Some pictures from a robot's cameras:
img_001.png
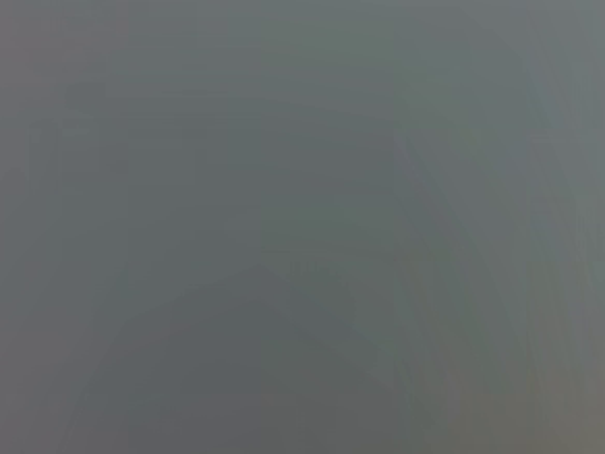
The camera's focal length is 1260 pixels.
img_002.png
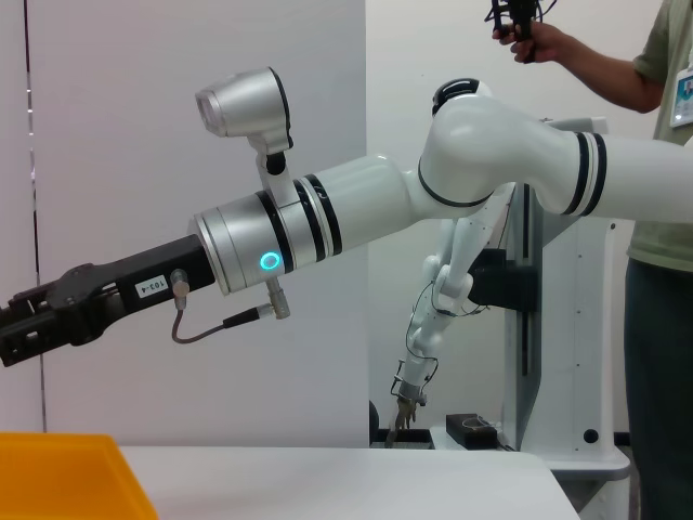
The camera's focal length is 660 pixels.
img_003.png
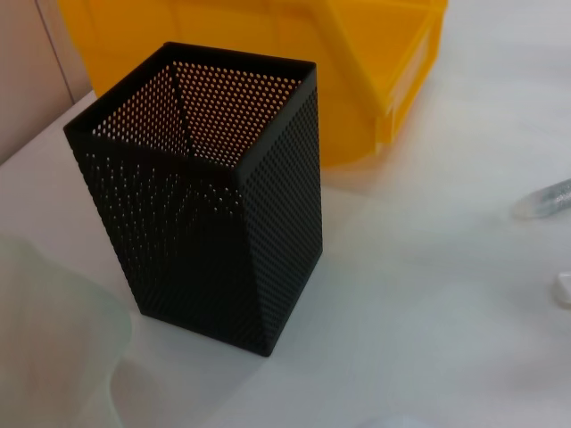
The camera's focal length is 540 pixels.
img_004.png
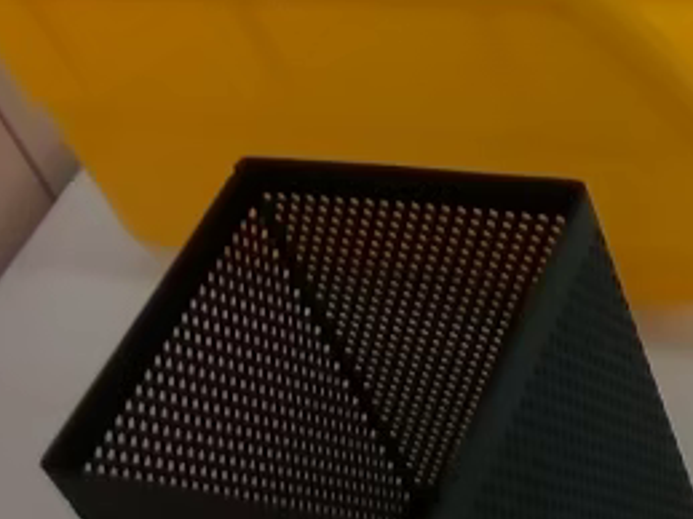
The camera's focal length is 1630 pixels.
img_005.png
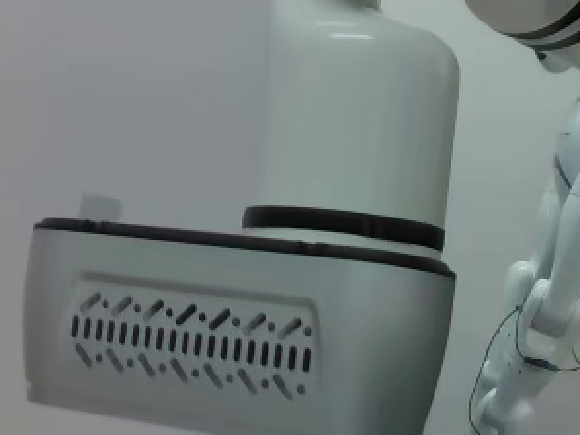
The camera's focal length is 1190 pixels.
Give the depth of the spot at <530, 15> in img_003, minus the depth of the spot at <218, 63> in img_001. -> 0.123 meters
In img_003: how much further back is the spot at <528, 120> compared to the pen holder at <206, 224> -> 0.163 meters
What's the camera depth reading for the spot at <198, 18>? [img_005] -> 0.858 meters
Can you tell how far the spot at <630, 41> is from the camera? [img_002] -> 2.522 meters
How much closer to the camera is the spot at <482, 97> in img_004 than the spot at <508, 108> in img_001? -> 0.072 meters
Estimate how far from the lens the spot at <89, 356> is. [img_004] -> 0.454 meters
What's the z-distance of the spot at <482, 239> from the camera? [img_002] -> 1.841 meters
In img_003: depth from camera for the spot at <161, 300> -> 0.249 meters
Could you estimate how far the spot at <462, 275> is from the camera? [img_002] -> 1.865 meters
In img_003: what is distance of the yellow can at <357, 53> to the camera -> 0.265 meters
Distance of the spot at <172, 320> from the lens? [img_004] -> 0.293 meters
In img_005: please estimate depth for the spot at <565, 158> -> 2.052 meters
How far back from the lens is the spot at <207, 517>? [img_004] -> 0.258 meters
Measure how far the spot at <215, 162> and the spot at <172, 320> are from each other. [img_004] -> 0.132 meters
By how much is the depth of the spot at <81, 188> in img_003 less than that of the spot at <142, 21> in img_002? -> 0.436 meters
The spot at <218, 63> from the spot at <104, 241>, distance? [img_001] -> 0.059 meters
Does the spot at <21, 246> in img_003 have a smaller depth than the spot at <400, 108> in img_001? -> yes
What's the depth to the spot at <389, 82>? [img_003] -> 0.292 meters
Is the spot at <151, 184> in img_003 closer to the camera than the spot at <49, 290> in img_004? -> yes
